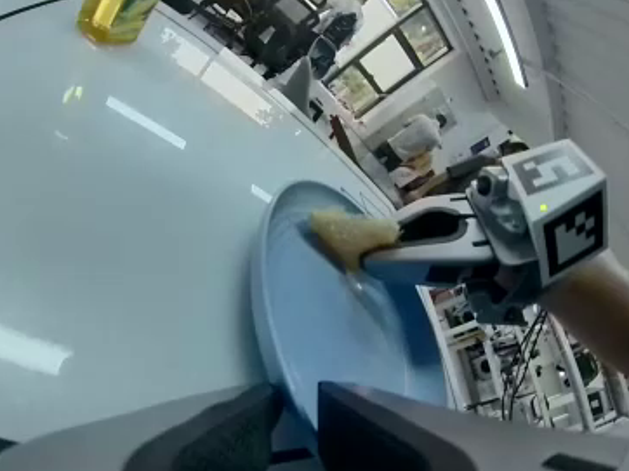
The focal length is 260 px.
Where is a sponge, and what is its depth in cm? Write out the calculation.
Position in the image: (346, 233)
Opposite edges: (346, 268), (356, 216)
Apparent size = sqrt((356 - 346)^2 + (268 - 216)^2) = 53 px
Actual size ≈ 4.6 cm
Distance = focal length * actual size / apparent size = 260 * 4.6 / 53 = 22.6 cm
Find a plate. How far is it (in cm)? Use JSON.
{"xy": [327, 324], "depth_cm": 17.3}
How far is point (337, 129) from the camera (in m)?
1.48
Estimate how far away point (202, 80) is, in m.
0.24
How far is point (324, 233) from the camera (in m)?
0.22
